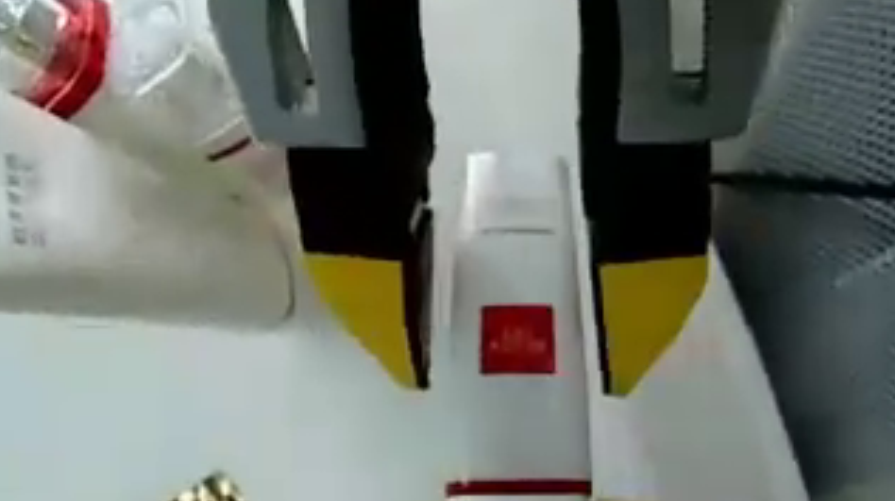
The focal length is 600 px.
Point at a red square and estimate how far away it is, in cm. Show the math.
Location: (519, 332)
Endpoints: (482, 341), (553, 341)
Span in pixels = 553 − 482 = 71 px
Physical span ≈ 1.5 cm
Distance = focal length × physical span / span in pixels = 600 × 1.5 / 71 = 12.7 cm
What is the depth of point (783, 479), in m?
0.182
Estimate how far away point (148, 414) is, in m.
0.237
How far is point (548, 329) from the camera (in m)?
0.125
